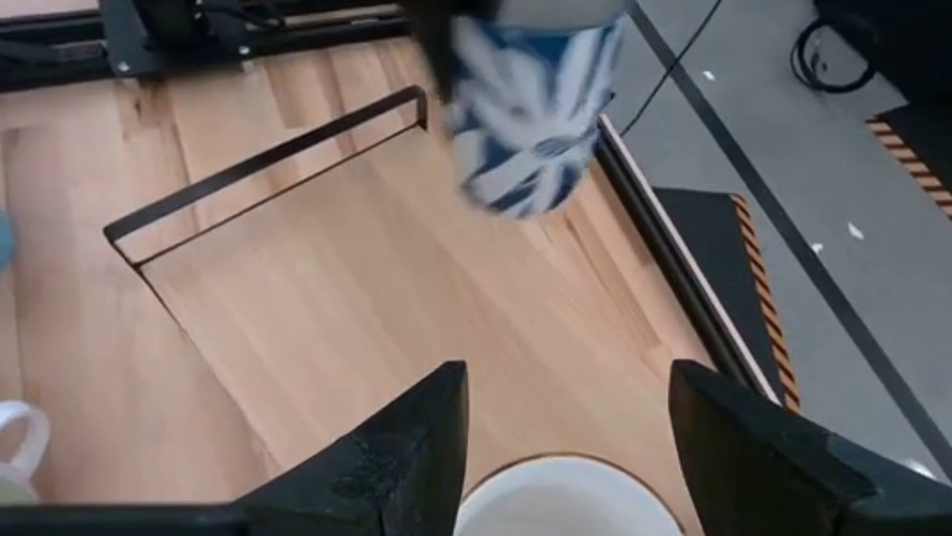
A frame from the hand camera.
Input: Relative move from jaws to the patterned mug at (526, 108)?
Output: Left by 0.3 inches, then up by 1.5 inches, then forward by 6.9 inches
